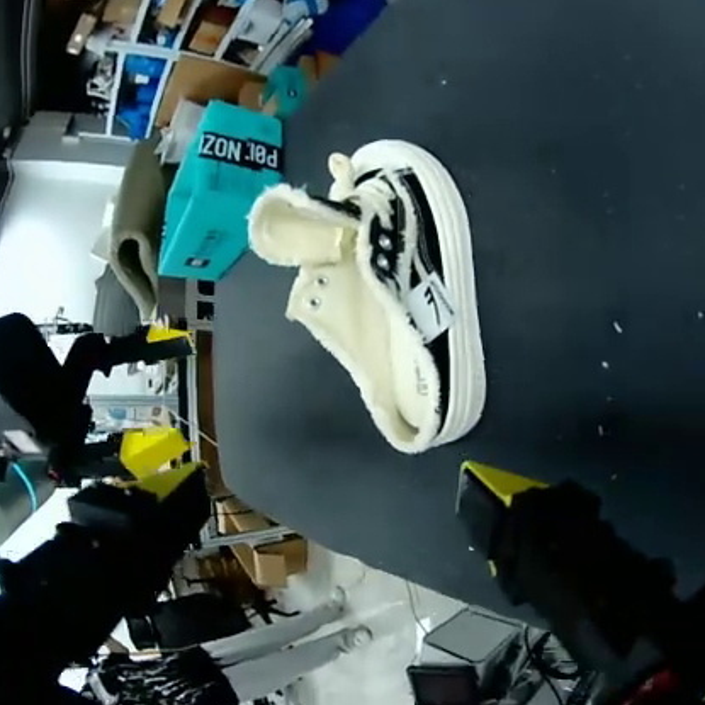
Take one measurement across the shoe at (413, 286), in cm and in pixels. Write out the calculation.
Real size ≈ 13.0 cm
Opposite edges: (316, 339), (473, 254)
Size in pixels = √((473 − 316)² + (339 − 254)²) = 179 px
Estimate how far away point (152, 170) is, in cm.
177.1
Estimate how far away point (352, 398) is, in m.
0.364
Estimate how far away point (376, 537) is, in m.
0.314
